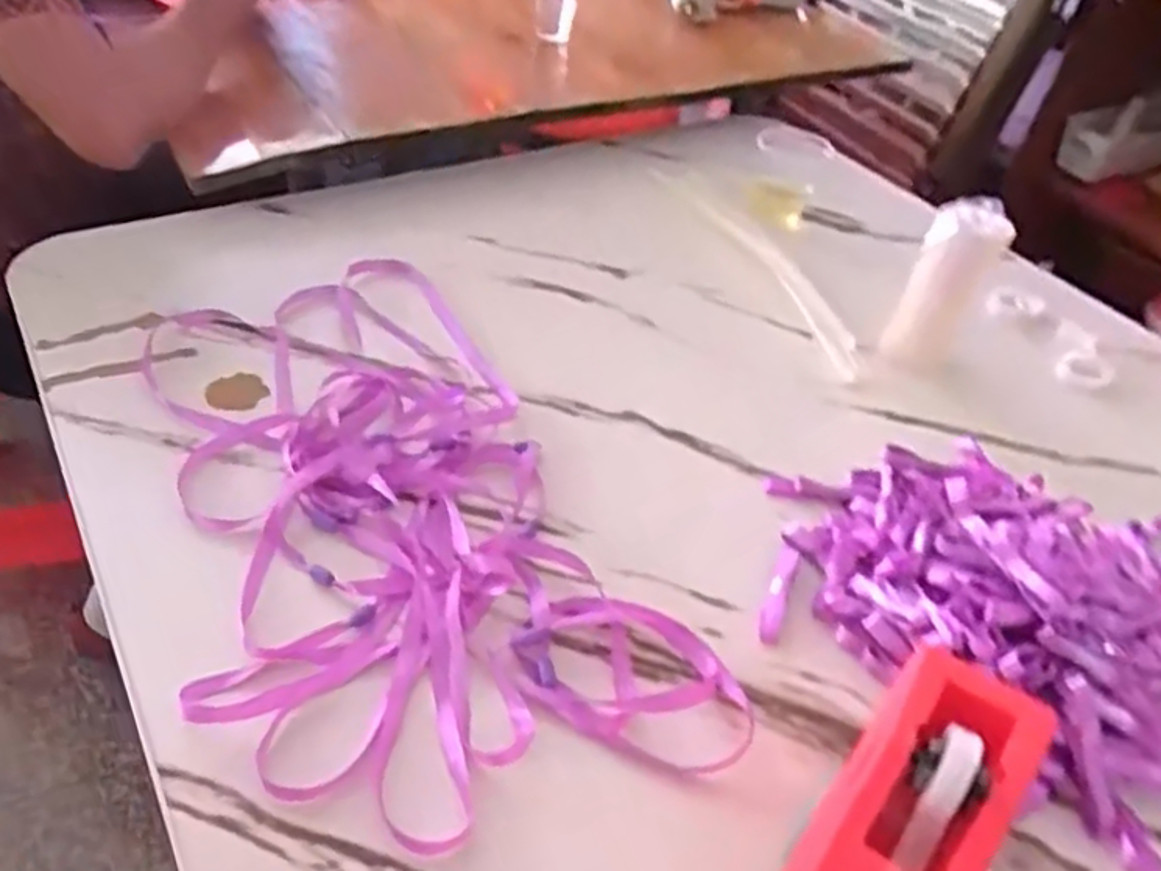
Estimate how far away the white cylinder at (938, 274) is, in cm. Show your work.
Endpoints: (992, 198), (895, 363)
Actual size ≈ 13.7 cm
Apparent size = √((992 − 895)² + (363 − 198)²) = 191 px
Focal length ≈ 890 px
Depth = focal length × actual size ÷ apparent size = 890 × 13.7 ÷ 191 = 63.8 cm
